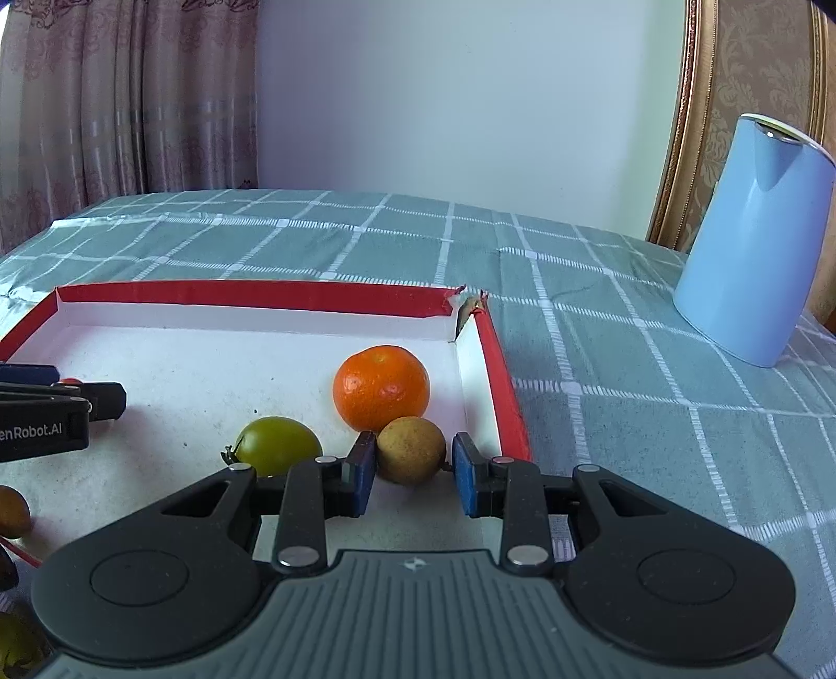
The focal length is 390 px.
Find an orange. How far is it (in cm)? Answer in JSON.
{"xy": [381, 385], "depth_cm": 16.3}
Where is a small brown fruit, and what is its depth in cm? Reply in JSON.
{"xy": [410, 444], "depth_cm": 12.9}
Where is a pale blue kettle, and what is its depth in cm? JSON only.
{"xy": [732, 309], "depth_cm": 27.3}
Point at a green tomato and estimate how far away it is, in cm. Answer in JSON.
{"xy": [271, 444], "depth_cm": 13.8}
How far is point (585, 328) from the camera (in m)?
0.279
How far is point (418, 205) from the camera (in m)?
0.501
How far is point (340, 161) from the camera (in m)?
1.060
